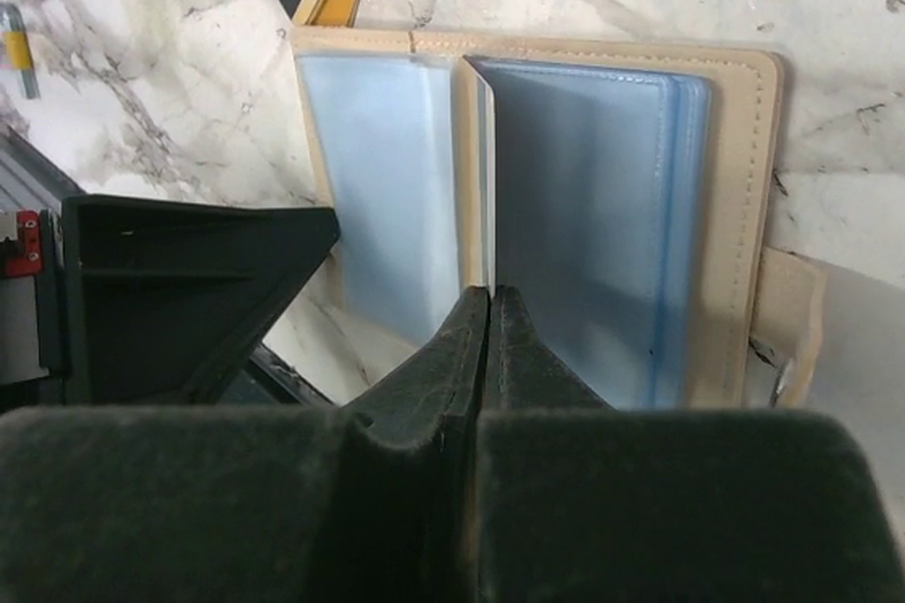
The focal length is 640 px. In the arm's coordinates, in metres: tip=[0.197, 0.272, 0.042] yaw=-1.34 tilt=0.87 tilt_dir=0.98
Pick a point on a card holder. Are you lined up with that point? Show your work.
Card holder: pixel (734, 200)
Spot straight below the gripper: (555, 273)
Offset right in the image ≈ 0.046 m
Offset up in the image ≈ 0.026 m
Image right, in the arm's axes = (cos(yaw), sin(yaw)) = (cos(-1.34), sin(-1.34)) = (0.229, -0.973)
Image up, in the arm's axes = (-sin(yaw), cos(yaw)) = (0.973, 0.229)
Move = offset right × image right + offset up × image up = 0.046 × (0.229, -0.973) + 0.026 × (0.973, 0.229) = (0.036, -0.039) m
New position = tip + move = (0.197, 0.272) + (0.036, -0.039) = (0.233, 0.233) m
Length of the move = √(0.036² + (-0.039)²) = 0.053 m
Lined up (within 0.02 m)? 0.053 ≥ 0.02, so no
